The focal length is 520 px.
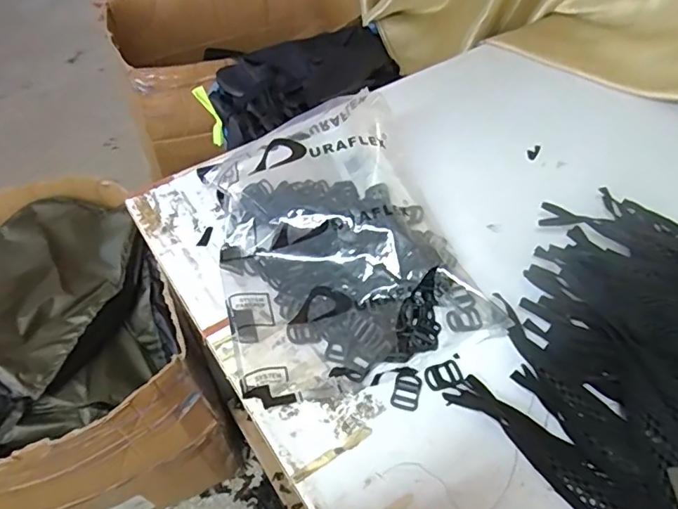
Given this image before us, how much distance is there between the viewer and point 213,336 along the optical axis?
57.4cm

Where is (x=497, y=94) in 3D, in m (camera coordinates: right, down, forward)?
(0.254, -0.256, 0.836)

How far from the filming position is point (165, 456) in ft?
3.04

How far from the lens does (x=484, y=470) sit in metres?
0.47

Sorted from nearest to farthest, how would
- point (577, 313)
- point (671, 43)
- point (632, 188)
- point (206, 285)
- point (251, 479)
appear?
point (577, 313) < point (206, 285) < point (632, 188) < point (671, 43) < point (251, 479)

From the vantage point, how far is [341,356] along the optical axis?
55.1 cm

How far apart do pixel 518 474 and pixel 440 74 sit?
0.63 metres

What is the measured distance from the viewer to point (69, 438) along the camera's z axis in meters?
0.74

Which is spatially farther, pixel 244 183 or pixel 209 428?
pixel 209 428

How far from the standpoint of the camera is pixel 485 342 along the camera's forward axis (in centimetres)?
55.1

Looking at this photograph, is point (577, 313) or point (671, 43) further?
point (671, 43)

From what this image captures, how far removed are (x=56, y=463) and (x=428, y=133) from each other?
73.9cm

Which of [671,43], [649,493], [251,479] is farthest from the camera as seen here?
[251,479]

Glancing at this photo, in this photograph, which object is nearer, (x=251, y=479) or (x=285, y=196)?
(x=285, y=196)

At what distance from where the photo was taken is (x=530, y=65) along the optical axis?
2.914 ft

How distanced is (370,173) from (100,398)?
0.59 metres

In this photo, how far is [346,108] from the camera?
2.091ft

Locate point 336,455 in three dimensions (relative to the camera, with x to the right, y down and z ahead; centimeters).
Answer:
(-0.2, 18.8, 48.9)

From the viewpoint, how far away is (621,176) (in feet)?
2.34

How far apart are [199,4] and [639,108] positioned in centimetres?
131.0

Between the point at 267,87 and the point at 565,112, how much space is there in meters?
0.54

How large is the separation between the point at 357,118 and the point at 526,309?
302 mm

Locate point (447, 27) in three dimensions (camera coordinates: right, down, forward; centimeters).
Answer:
(24.6, -51.2, 118.0)
